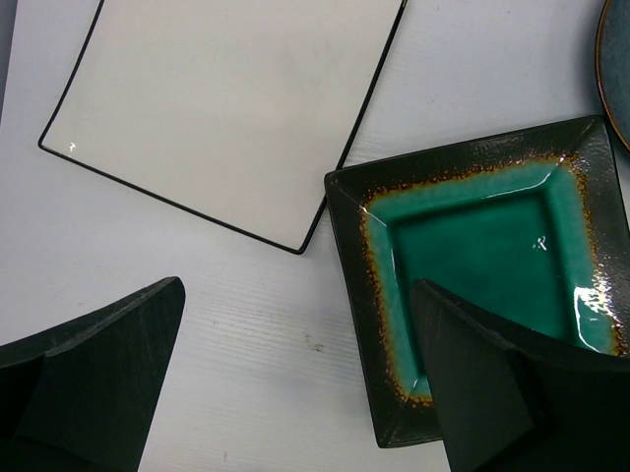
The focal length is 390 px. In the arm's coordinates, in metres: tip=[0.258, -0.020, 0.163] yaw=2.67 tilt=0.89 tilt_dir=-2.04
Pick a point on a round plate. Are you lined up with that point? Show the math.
Round plate: pixel (613, 29)
Where the gripper would land, going straight down: (306, 264)
Offset right in the image ≈ 0.215 m
Offset up in the image ≈ 0.166 m
Image right, in the arm's axes = (cos(yaw), sin(yaw)) = (cos(2.67), sin(2.67)) = (-0.891, 0.454)
Image up, in the arm's axes = (-sin(yaw), cos(yaw)) = (-0.454, -0.891)
Move = offset right × image right + offset up × image up = 0.215 × (-0.891, 0.454) + 0.166 × (-0.454, -0.891) = (-0.267, -0.050) m
Target = tip + move = (0.258, -0.020) + (-0.267, -0.050) = (-0.009, -0.070) m
Distance to move = √((-0.267)² + (-0.050)²) = 0.272 m
Lined up (within 0.02 m)? 0.272 ≥ 0.02, so no
